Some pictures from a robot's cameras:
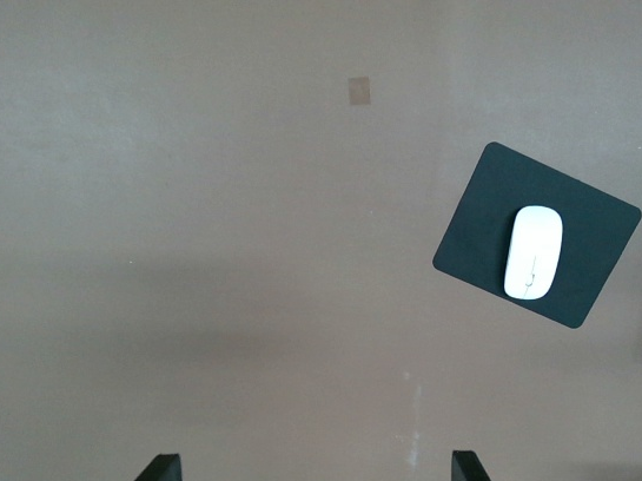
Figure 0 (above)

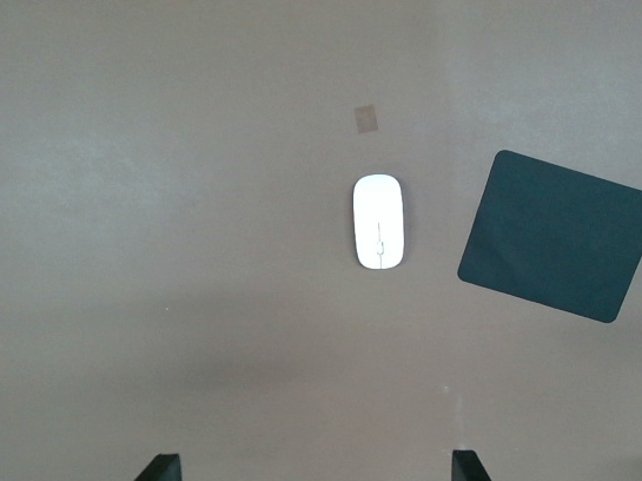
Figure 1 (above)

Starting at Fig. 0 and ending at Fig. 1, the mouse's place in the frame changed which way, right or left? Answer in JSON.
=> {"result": "left"}
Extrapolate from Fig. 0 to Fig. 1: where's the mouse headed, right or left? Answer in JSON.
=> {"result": "left"}
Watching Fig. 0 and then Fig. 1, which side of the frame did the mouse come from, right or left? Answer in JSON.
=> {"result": "right"}
